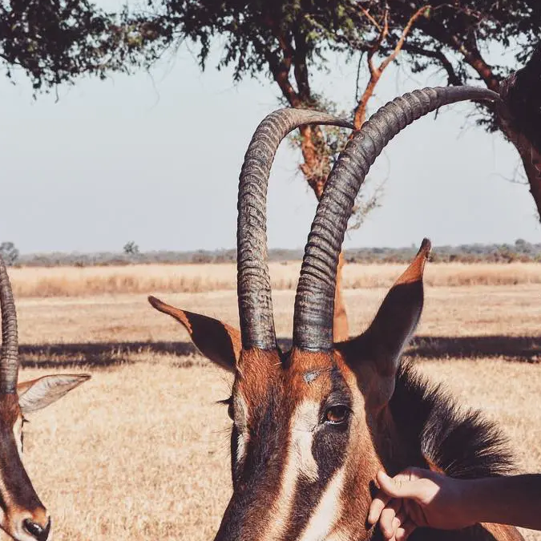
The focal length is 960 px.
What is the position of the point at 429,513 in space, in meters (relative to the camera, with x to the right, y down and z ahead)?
(0.38, 0.59, 2.30)

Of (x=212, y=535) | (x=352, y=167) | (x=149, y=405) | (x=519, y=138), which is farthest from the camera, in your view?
(x=149, y=405)

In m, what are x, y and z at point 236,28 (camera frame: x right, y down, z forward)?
(-0.60, -4.34, 17.39)

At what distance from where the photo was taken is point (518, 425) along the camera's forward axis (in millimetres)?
10830

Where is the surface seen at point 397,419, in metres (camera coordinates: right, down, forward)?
(0.39, 0.45, 2.89)

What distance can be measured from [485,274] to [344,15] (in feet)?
145

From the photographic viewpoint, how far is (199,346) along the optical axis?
116 inches

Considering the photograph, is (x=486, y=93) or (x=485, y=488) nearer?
(x=485, y=488)

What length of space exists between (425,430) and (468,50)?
15.5 metres

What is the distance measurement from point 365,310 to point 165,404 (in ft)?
63.2

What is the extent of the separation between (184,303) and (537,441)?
28829mm

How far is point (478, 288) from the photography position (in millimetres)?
47712

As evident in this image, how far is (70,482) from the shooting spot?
9006 mm

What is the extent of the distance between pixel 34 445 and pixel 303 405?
8.72 m

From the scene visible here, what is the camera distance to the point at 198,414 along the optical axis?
39.8 feet

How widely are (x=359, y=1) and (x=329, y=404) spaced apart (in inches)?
600

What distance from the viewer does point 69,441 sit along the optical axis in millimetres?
10710

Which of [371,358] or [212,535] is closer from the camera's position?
[371,358]

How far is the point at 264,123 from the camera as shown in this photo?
2896 mm

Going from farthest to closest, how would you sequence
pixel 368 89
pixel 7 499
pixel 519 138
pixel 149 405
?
pixel 368 89, pixel 149 405, pixel 7 499, pixel 519 138

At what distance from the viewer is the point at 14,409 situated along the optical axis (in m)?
5.18

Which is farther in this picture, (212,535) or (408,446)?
(212,535)

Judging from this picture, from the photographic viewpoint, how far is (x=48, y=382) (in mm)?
5643
